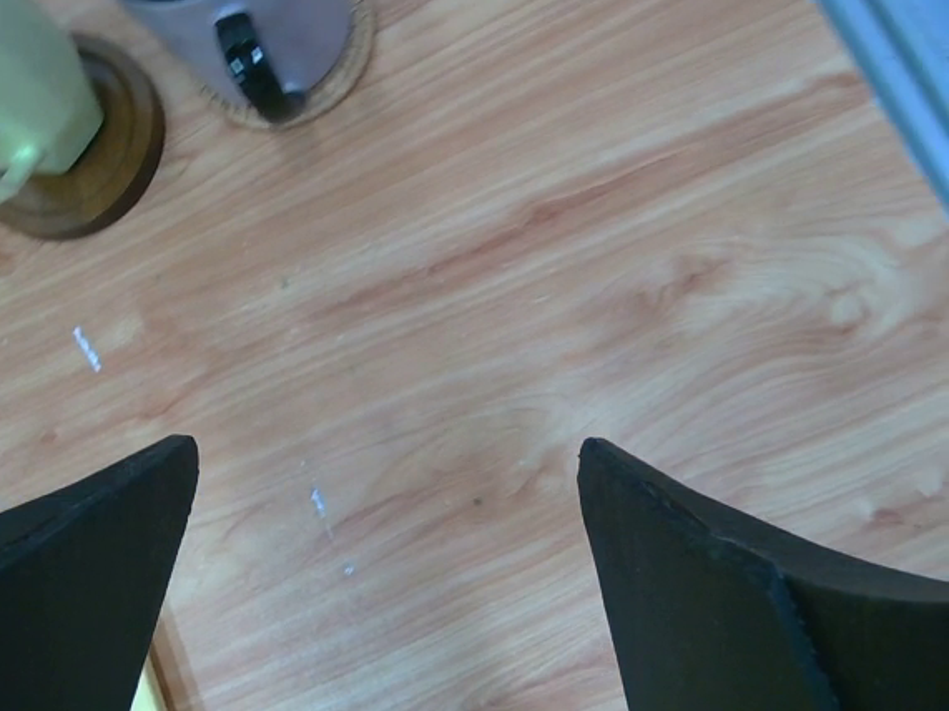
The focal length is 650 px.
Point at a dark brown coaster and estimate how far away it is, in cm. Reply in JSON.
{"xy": [72, 205], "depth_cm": 32.1}
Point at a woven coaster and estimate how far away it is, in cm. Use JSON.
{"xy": [329, 92], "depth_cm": 31.0}
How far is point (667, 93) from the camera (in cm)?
28.8
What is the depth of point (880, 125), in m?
0.27
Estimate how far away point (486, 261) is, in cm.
29.2
